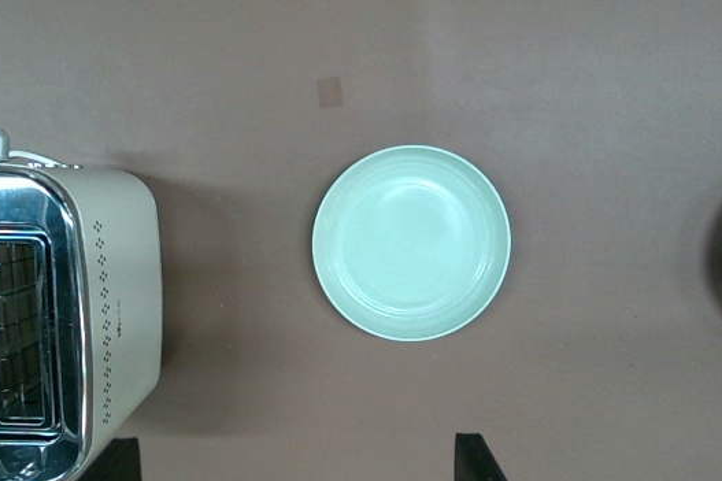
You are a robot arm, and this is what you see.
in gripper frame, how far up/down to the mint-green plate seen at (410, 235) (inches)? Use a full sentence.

The up/down offset of the mint-green plate seen at (410, 235) from the tool axis, in the end effector's frame, is 1.6 inches up.

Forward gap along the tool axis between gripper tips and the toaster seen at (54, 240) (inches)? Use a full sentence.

The remaining forward travel before the fingers are even with the toaster seen at (54, 240) is 8.7 inches.

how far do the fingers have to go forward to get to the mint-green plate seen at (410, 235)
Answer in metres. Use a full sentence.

Projected onto the approach axis, the distance from the fingertips to the mint-green plate seen at (410, 235) comes to 0.389 metres.

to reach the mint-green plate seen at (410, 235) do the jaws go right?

Yes

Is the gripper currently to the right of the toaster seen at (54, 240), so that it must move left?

Yes

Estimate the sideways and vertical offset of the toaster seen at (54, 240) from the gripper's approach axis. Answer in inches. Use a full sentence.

In the gripper's own frame, pointing the fingers straight at the toaster seen at (54, 240) calls for a shift of 7.5 inches left and 1.9 inches up.

